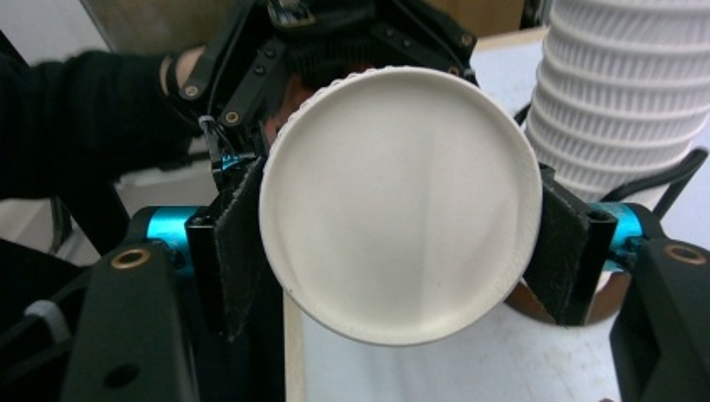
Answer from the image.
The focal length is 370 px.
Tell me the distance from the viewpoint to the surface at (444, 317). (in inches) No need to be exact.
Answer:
~3 inches
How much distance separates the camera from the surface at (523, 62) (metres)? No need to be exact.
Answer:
~0.54 metres
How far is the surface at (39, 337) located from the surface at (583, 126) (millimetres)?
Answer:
~205 millimetres
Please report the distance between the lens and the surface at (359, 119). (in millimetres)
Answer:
~80 millimetres
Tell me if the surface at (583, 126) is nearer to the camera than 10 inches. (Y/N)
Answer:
Y
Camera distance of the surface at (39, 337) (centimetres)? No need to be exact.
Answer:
~6 centimetres
